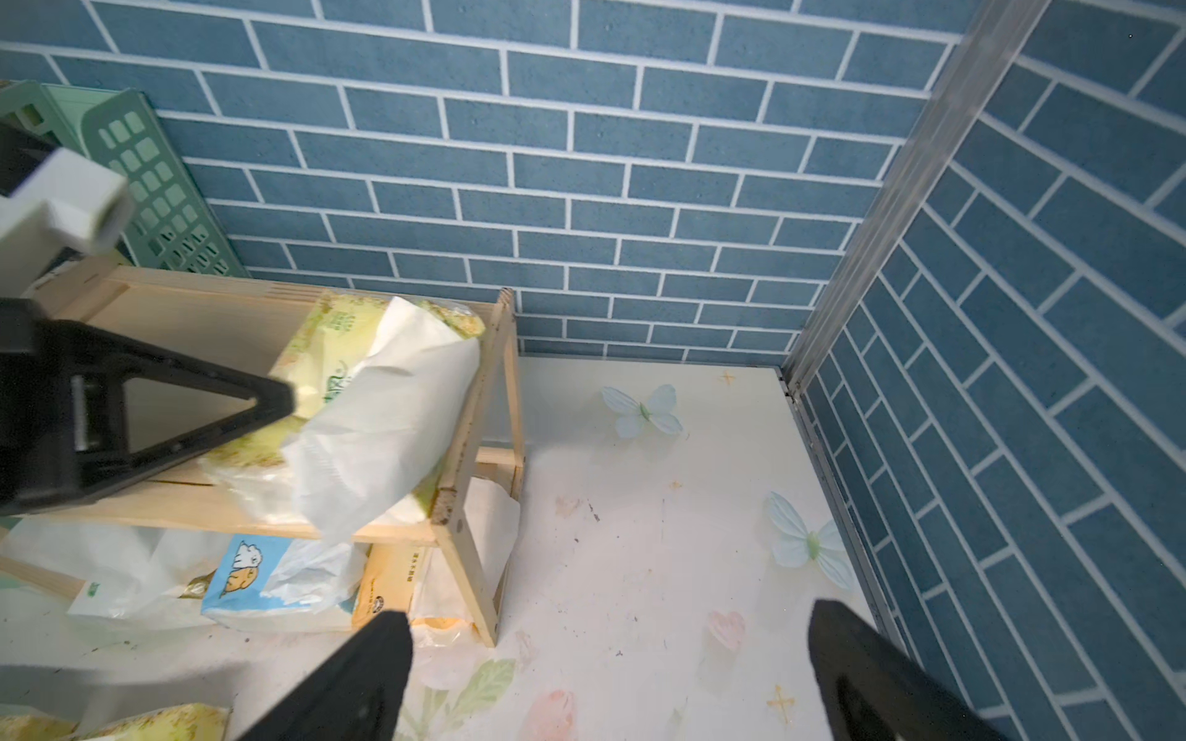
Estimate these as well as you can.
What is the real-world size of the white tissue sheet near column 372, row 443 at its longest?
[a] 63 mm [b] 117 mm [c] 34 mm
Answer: [b]
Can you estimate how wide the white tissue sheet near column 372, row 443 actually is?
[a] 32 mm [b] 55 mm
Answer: [b]
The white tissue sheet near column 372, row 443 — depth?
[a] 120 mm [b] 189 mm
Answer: [b]
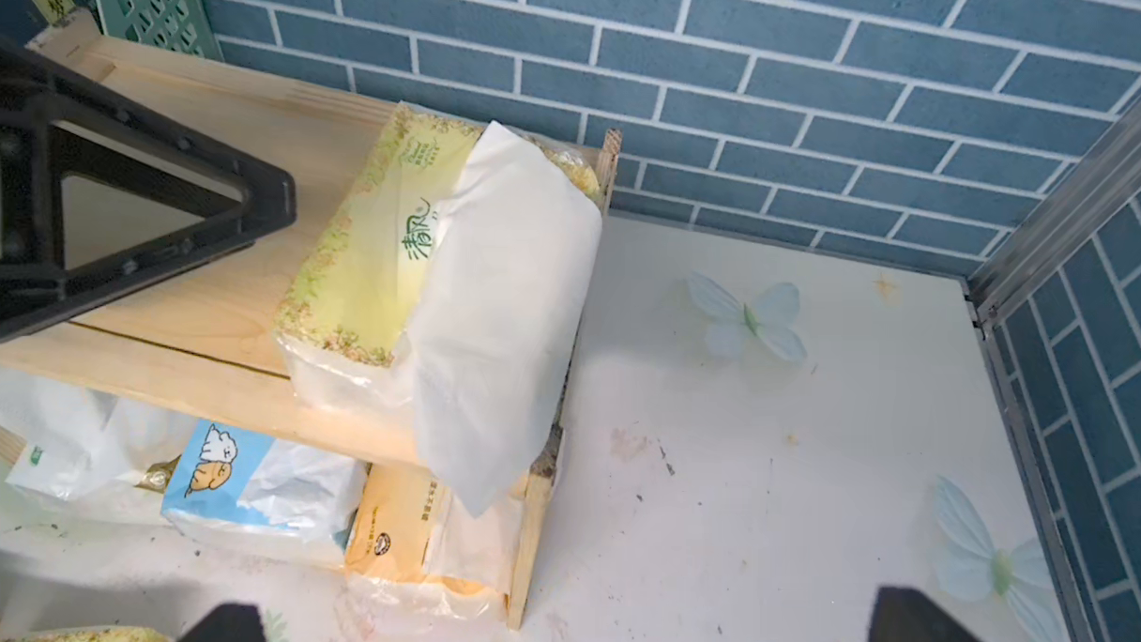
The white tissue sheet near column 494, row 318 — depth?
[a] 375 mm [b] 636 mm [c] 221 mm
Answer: [c]
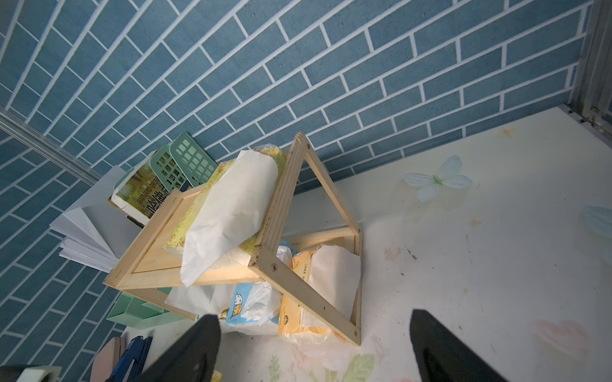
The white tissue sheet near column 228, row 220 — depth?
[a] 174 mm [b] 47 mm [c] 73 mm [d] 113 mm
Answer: [a]
